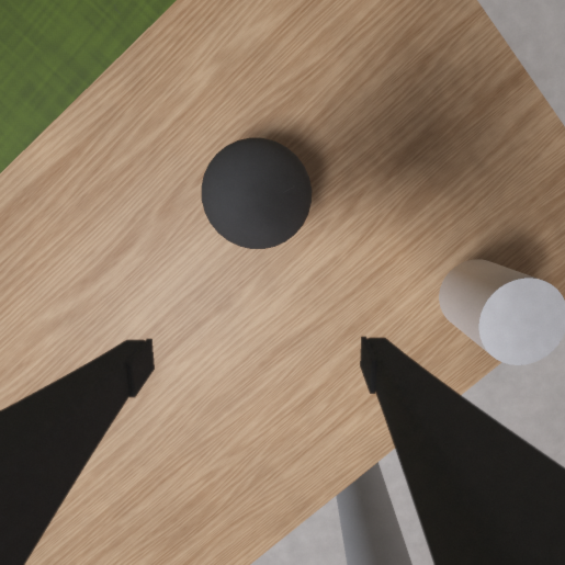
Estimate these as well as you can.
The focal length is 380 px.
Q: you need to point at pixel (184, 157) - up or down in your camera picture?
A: Shift up.
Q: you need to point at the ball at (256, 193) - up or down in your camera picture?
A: Shift up.
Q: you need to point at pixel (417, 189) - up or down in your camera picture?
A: Shift up.
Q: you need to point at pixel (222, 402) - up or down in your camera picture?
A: Shift down.
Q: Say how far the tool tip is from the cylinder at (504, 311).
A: That's about 0.168 m.
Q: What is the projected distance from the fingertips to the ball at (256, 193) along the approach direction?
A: 0.091 m forward.
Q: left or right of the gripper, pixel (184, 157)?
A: Left, as far as I can tell.
